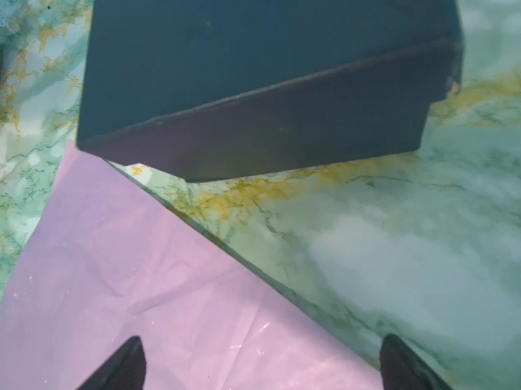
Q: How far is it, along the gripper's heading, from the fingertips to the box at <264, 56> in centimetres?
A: 3.1 centimetres more.
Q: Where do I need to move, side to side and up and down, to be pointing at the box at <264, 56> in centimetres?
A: Roughly 0.2 centimetres right and 8.4 centimetres up.
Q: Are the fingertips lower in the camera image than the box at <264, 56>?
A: Yes.
